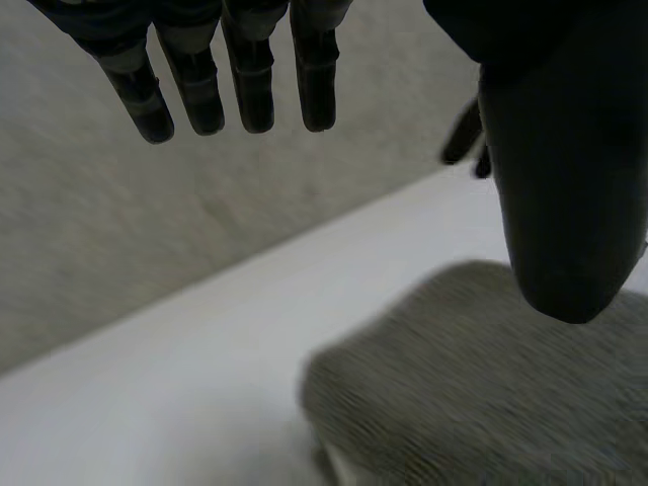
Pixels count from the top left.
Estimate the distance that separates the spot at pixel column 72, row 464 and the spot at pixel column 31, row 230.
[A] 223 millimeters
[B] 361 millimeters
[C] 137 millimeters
[B] 361 millimeters

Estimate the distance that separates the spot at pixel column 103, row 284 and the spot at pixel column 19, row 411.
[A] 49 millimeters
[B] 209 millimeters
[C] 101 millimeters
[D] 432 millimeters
[B] 209 millimeters

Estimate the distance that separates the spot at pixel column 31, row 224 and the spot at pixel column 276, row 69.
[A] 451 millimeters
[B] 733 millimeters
[A] 451 millimeters

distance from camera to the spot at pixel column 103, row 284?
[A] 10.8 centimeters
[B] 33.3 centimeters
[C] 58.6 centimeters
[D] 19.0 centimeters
[C] 58.6 centimeters

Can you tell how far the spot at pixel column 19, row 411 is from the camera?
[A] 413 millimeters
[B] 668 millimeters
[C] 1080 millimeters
[A] 413 millimeters

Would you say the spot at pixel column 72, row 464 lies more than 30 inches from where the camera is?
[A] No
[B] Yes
[A] No

